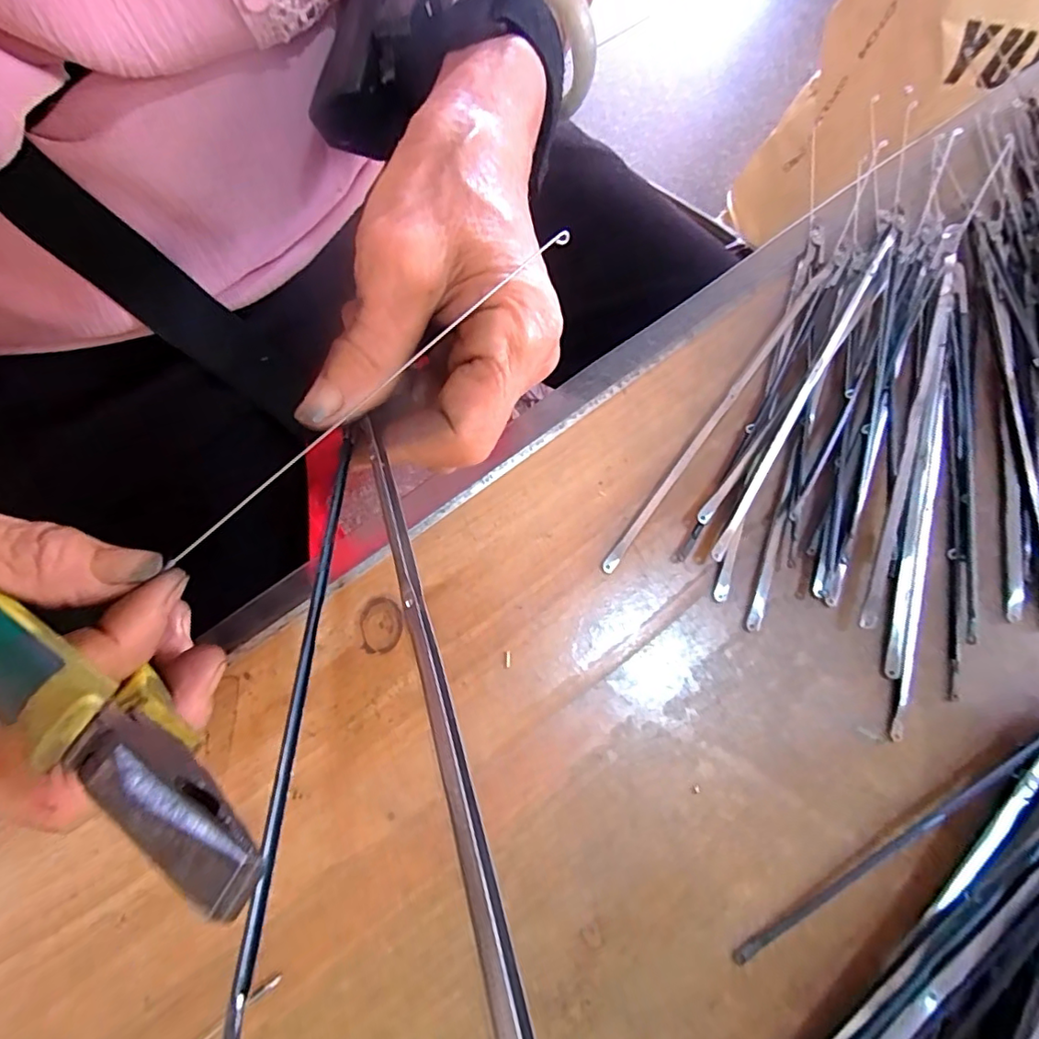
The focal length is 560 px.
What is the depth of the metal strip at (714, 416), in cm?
23.9
